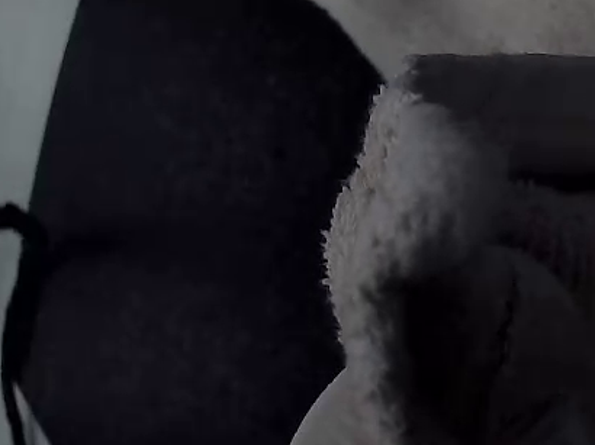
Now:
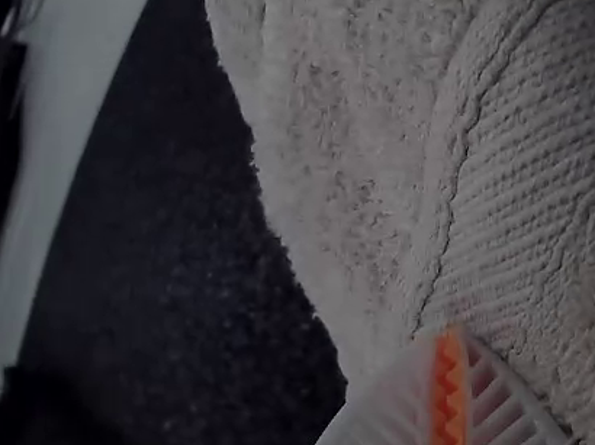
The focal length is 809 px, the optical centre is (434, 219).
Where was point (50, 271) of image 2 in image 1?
[38, 188]
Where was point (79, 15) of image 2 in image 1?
[6, 40]
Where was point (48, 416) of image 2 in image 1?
[56, 282]
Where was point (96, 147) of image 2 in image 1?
[67, 79]
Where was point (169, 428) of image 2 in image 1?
[171, 167]
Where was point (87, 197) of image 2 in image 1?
[67, 112]
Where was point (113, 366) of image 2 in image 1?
[117, 179]
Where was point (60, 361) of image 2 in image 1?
[62, 231]
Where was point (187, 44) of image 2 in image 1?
out of view
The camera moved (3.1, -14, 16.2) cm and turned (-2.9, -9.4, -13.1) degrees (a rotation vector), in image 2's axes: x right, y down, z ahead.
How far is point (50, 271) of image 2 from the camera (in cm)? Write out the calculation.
Match in image 1: (38, 188)
Lens distortion: too large to triangulate
Estimated depth ≈ 41.7 cm
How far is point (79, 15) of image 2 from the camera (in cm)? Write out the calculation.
Match in image 1: (6, 40)
Lens distortion: too large to triangulate
Estimated depth ≈ 61.0 cm
